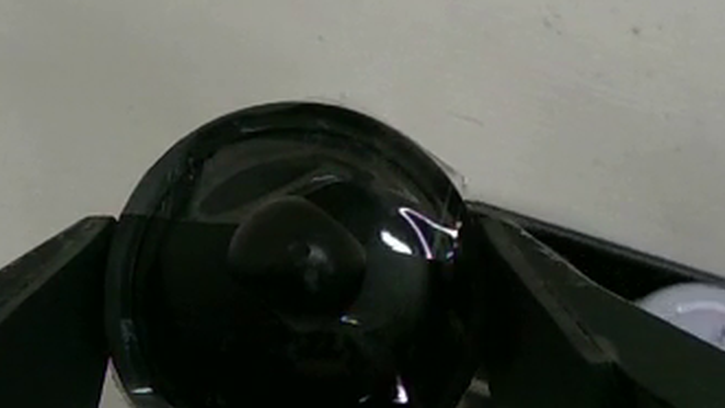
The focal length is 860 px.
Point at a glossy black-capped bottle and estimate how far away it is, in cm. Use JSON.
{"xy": [292, 363], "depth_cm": 12.0}
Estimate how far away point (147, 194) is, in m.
0.133
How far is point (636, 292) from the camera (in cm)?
34.3
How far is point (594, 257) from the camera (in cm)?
33.8
